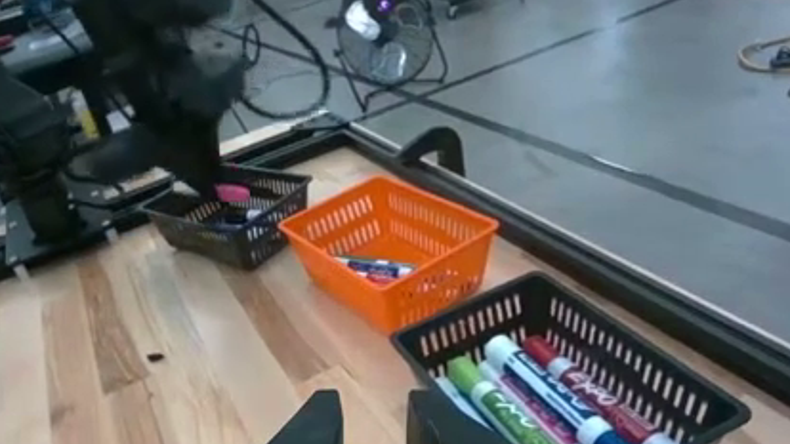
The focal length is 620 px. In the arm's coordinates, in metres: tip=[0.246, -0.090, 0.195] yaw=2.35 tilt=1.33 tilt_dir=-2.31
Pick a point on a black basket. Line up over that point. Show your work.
Black basket: at (569, 387)
Spot straight below the gripper: below the picture
Error right in the picture ≈ 0.106 m
Error up in the picture ≈ 0.189 m
Picture right, in the arm's axes = (cos(yaw), sin(yaw)) = (cos(2.35), sin(2.35)) = (-0.703, 0.711)
Picture up, in the arm's axes = (-sin(yaw), cos(yaw)) = (-0.711, -0.703)
Move = error right × picture right + error up × picture up = 0.106 × (-0.703, 0.711) + 0.189 × (-0.711, -0.703) = (-0.209, -0.058) m
Target = tip + move = (0.246, -0.090) + (-0.209, -0.058) = (0.037, -0.148) m
Distance to move = √((-0.209)² + (-0.058)²) = 0.217 m
Lined up before moving (within 0.02 m)? 0.217 ≥ 0.02, so no
